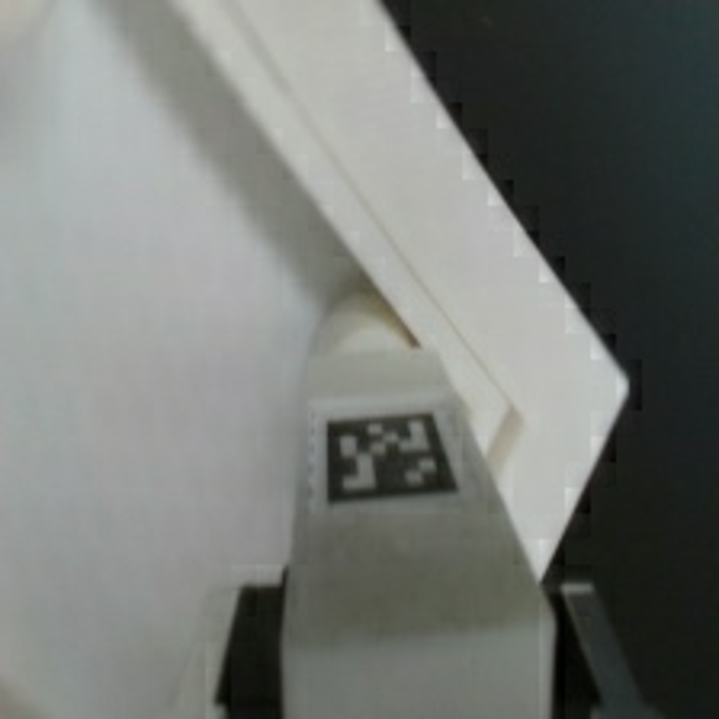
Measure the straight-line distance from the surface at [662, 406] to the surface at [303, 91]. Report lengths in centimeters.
12.7 centimetres
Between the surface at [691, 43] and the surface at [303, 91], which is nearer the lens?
the surface at [303, 91]
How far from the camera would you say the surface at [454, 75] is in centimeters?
14.2 centimetres
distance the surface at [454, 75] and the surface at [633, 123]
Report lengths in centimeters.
5.5 centimetres
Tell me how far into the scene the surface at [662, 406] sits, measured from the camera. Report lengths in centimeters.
16.3 centimetres
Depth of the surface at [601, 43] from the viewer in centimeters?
14.5 centimetres
